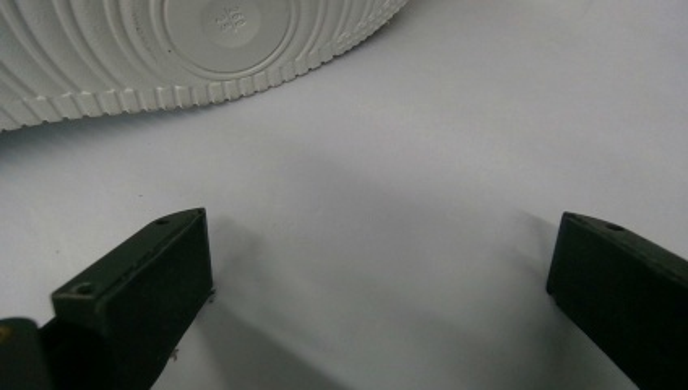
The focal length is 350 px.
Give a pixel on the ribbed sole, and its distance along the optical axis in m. (x=202, y=39), 0.10 m
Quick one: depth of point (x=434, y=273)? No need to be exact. 0.10 m
